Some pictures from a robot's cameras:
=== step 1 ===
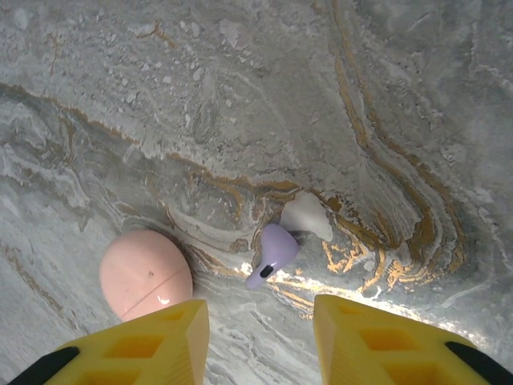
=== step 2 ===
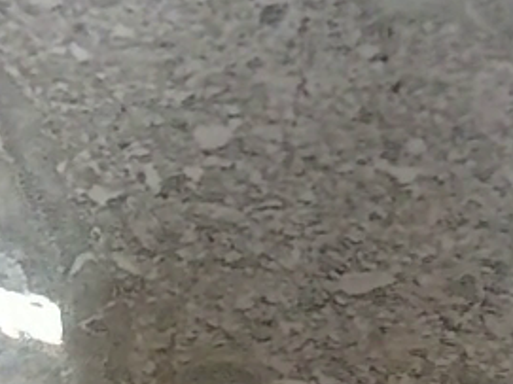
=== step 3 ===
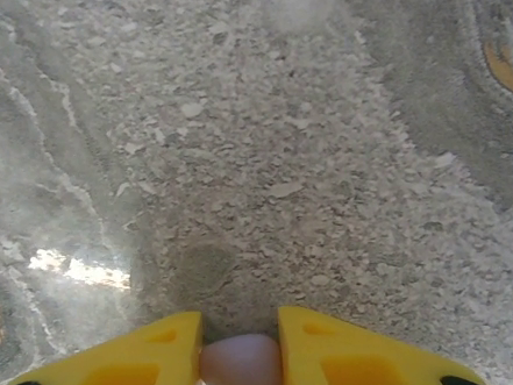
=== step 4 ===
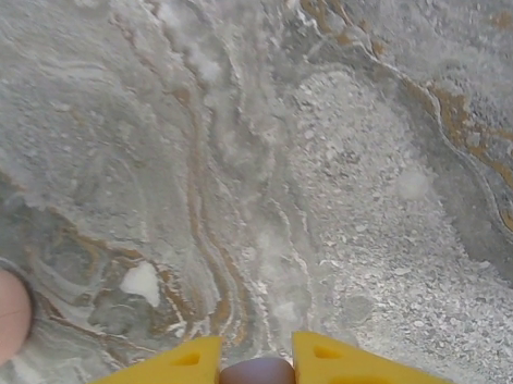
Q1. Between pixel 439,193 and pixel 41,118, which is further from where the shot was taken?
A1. My answer is pixel 41,118.

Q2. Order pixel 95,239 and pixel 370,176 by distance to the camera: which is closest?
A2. The nearer one is pixel 370,176.

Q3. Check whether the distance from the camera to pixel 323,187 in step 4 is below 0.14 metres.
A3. no

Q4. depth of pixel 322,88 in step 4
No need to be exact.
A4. Depth: 0.19 metres.

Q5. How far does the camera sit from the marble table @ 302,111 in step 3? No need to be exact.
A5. 0.08 metres from the camera.

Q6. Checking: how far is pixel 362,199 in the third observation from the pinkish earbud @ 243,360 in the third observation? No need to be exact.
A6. Straight line: 0.04 metres.

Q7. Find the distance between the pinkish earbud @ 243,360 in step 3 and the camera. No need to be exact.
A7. The camera is 0.09 metres from the pinkish earbud @ 243,360 in step 3.

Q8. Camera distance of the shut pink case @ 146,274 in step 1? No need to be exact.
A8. The camera is 0.14 metres from the shut pink case @ 146,274 in step 1.

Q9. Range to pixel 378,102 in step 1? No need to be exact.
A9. That's 0.10 metres.

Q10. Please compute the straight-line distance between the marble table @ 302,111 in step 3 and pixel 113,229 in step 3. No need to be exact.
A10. Close to 0.04 metres.

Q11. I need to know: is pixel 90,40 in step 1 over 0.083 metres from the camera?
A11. yes

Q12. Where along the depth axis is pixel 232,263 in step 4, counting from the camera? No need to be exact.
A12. The camera is 0.19 metres from pixel 232,263 in step 4.

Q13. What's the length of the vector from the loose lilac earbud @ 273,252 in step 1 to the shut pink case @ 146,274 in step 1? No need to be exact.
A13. About 0.06 metres, straight-line.

